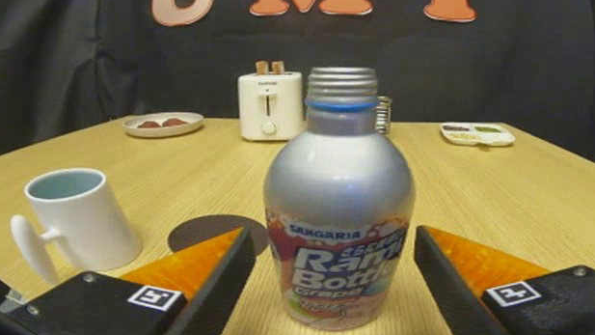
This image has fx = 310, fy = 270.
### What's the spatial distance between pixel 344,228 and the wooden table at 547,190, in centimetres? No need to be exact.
42 cm

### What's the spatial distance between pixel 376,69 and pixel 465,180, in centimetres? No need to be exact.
54 cm

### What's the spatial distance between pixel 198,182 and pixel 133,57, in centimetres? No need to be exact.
85 cm

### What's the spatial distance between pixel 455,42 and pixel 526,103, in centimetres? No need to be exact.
32 cm

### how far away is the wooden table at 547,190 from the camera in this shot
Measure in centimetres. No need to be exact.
35 cm

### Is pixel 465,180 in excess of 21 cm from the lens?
yep

